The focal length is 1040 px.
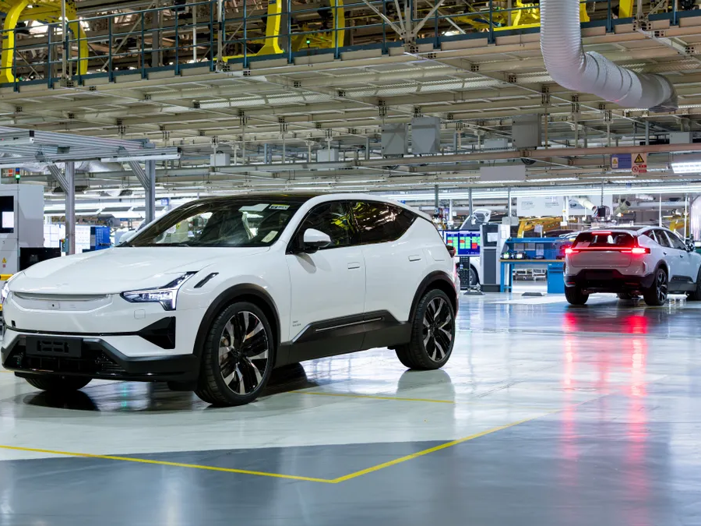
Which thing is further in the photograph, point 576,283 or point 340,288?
point 576,283

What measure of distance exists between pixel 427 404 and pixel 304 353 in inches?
41.4

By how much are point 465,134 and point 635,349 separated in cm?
1809

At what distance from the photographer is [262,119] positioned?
899 inches

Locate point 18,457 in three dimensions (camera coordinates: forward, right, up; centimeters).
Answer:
(549, -175, -103)

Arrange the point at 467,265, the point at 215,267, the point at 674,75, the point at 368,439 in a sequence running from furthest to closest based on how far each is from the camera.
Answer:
the point at 467,265 → the point at 674,75 → the point at 215,267 → the point at 368,439

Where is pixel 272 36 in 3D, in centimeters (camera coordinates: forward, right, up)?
(1674, -126, 364)

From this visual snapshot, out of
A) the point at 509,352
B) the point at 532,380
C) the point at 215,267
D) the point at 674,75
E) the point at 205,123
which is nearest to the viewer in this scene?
the point at 215,267

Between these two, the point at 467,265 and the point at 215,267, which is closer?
the point at 215,267

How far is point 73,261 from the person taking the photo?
7757 mm

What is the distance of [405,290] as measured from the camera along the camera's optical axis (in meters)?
9.06

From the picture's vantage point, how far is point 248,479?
496 centimetres

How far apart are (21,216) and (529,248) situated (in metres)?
21.1

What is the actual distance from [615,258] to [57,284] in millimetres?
15081

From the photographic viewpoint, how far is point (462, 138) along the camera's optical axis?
98.2 feet

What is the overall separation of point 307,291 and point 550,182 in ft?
85.7

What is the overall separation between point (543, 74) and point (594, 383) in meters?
9.75

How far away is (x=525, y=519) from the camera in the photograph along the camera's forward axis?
4.23 meters

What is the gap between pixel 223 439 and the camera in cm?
607

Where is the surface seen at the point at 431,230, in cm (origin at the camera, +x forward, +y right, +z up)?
(975, 75, 31)

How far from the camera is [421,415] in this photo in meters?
6.98

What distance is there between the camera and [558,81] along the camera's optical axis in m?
14.1

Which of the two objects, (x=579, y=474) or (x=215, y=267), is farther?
(x=215, y=267)
